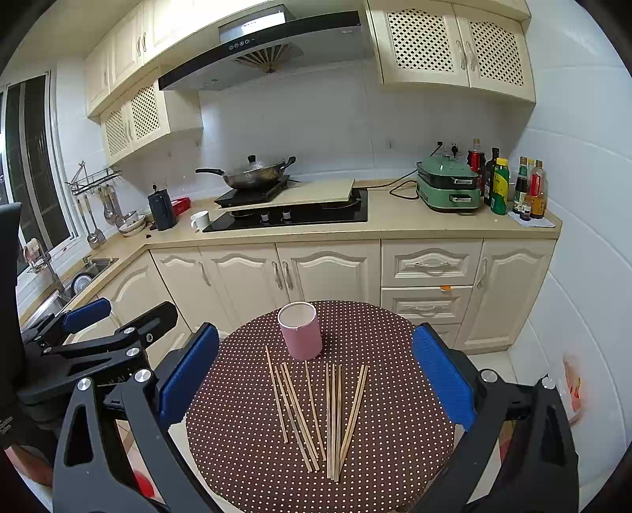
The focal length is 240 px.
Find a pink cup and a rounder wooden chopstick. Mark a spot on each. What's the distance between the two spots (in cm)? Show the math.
Pink cup: pixel (297, 317), depth ≈ 52.0 cm
Rounder wooden chopstick: pixel (266, 346), depth ≈ 55.2 cm
Offset across the image ≈ 11.3 cm
Depth offset = 55.2 - 52.0 = 3.2 cm
Distance = √(offset across the image² + depth offset²) = √(11.3² + 3.2²) = 11.7 cm
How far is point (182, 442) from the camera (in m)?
0.843
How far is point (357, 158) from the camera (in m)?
1.231
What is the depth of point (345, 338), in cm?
54.4
